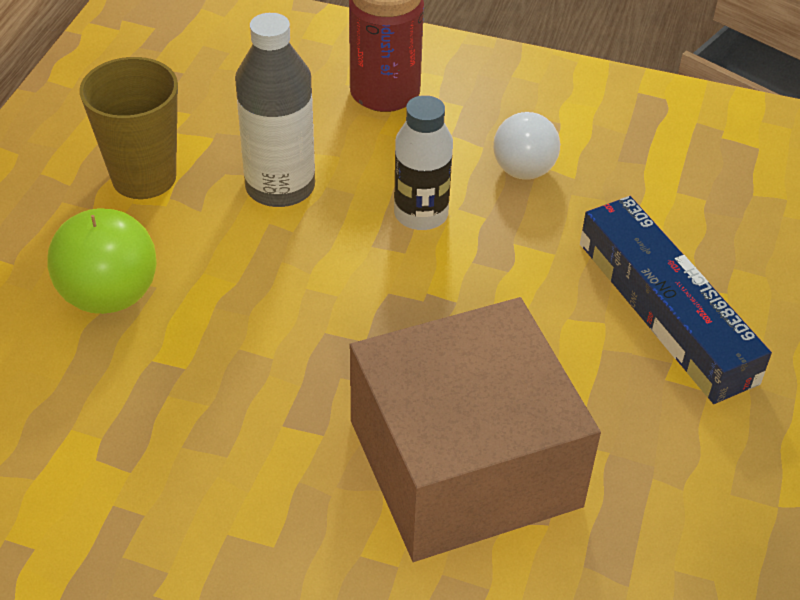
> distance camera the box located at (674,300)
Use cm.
97.2
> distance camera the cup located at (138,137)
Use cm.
103.0
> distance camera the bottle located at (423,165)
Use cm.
101.9
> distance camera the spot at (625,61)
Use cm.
225.7
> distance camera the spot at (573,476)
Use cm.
85.6
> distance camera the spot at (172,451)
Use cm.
91.7
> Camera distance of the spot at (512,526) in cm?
87.4
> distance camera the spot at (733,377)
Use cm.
93.9
